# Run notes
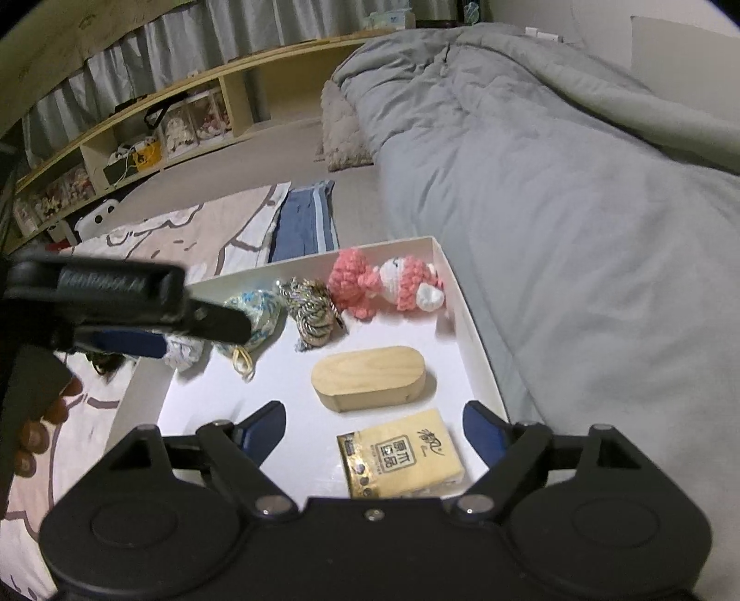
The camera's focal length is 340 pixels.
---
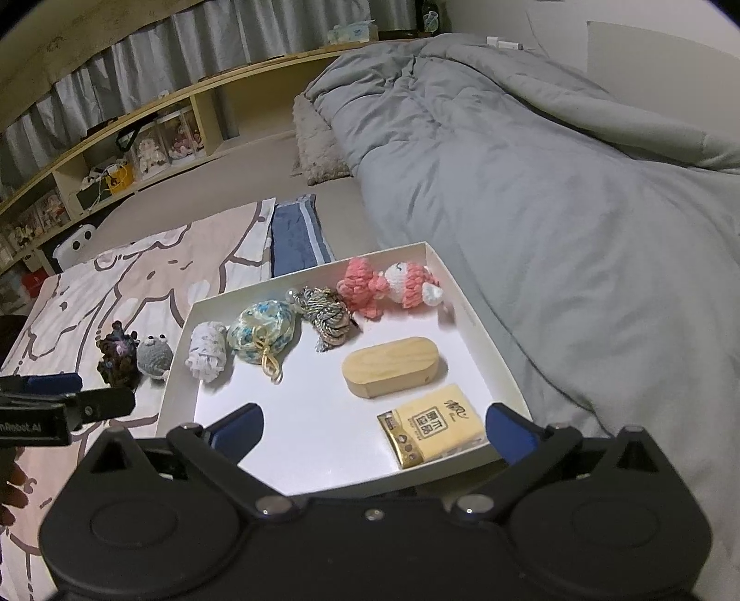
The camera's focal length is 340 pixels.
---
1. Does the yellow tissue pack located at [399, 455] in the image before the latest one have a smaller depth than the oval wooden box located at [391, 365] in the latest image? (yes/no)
Yes.
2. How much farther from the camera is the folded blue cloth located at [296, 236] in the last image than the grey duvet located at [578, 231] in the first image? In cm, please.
36.1 cm.
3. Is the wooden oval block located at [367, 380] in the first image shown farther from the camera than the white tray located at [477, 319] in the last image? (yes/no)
No.
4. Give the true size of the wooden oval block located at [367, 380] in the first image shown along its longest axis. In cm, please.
9.0 cm.
